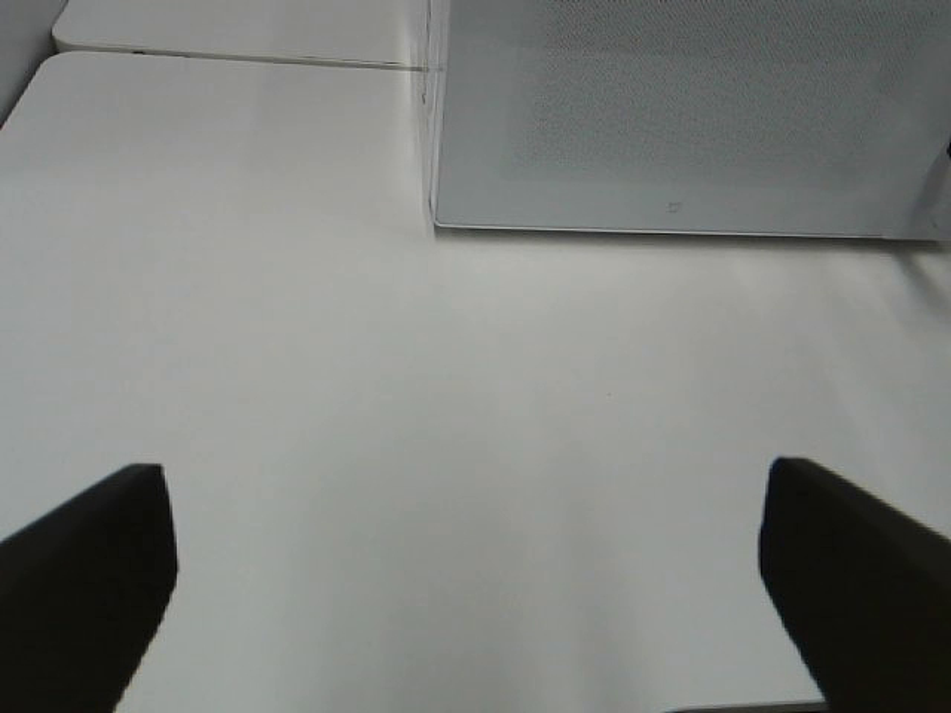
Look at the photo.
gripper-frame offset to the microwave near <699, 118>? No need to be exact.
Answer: Right by 146 mm, then up by 30 mm, then forward by 370 mm
